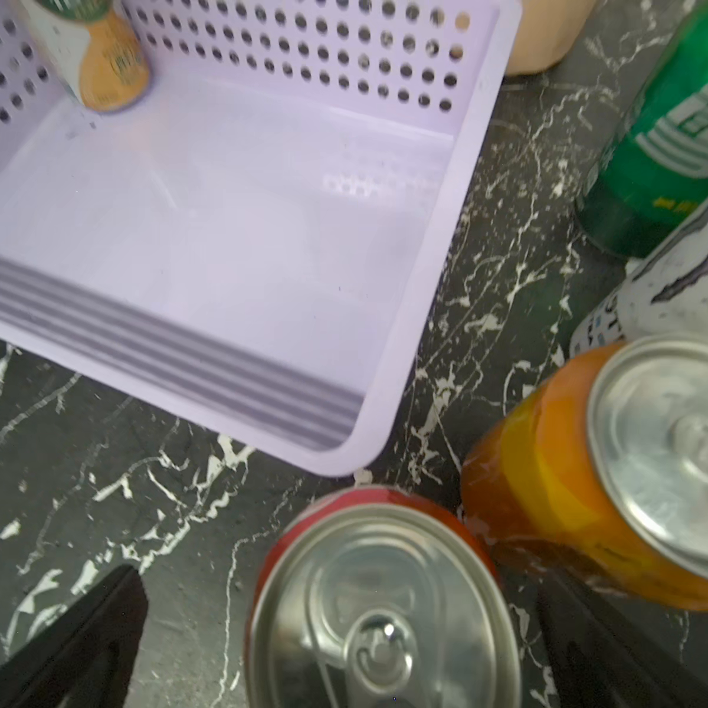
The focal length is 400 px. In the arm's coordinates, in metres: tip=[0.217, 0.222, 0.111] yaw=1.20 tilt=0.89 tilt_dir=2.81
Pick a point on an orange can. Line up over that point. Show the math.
Orange can: at (651, 478)
Going straight down, the gripper lands at: (343, 585)
Offset right in the image ≈ 0.071 m
Offset up in the image ≈ 0.022 m
Image right, in the arm's axes = (cos(yaw), sin(yaw)) = (cos(1.20), sin(1.20)) = (0.362, 0.932)
Image up, in the arm's axes = (-sin(yaw), cos(yaw)) = (-0.932, 0.362)
Move = offset right × image right + offset up × image up = 0.071 × (0.362, 0.932) + 0.022 × (-0.932, 0.362) = (0.005, 0.074) m
New position = tip + move = (0.217, 0.222) + (0.005, 0.074) = (0.222, 0.296) m
Distance to move = √(0.005² + 0.074²) = 0.074 m
Already lined up (within 0.02 m)? 0.074 ≥ 0.02, so no
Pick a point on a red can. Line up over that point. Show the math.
Red can: at (381, 614)
Going straight down, the gripper lands at: (343, 585)
Offset right in the image ≈ 0.008 m
Offset up in the image ≈ -0.004 m
Image right, in the arm's axes = (cos(yaw), sin(yaw)) = (cos(1.20), sin(1.20)) = (0.362, 0.932)
Image up, in the arm's axes = (-sin(yaw), cos(yaw)) = (-0.932, 0.362)
Move = offset right × image right + offset up × image up = 0.008 × (0.362, 0.932) + (-0.004) × (-0.932, 0.362) = (0.007, 0.006) m
New position = tip + move = (0.217, 0.222) + (0.007, 0.006) = (0.224, 0.228) m
Distance to move = √(0.007² + 0.006²) = 0.009 m
Already lined up (within 0.02 m)? 0.009 < 0.02, so yes
